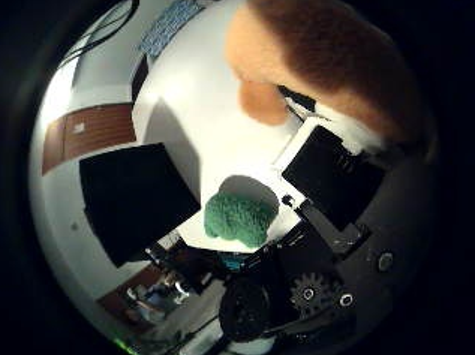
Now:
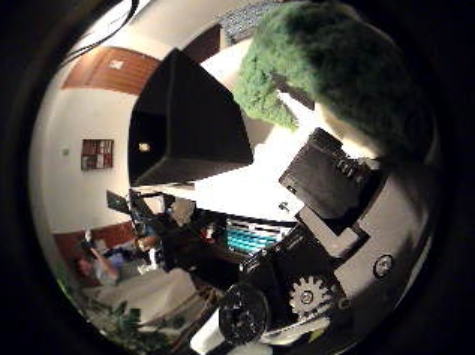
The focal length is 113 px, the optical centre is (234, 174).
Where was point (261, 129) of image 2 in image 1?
[192, 173]
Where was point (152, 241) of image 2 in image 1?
[173, 277]
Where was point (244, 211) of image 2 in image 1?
[219, 247]
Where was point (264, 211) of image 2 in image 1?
[232, 247]
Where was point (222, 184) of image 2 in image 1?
[192, 228]
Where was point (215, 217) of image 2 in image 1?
hidden
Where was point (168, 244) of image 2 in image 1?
[188, 274]
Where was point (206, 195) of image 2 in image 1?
[187, 236]
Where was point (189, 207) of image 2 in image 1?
hidden
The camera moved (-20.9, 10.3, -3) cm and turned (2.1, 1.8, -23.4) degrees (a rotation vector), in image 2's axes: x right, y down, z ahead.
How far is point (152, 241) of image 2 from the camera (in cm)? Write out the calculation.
Match in image 1: (173, 277)
Lens distortion: too large to triangulate
Depth by eye: about 59.1 cm
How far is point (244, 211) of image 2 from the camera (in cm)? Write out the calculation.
Match in image 1: (219, 247)
Lens distortion: too large to triangulate
Depth by eye: about 38.5 cm
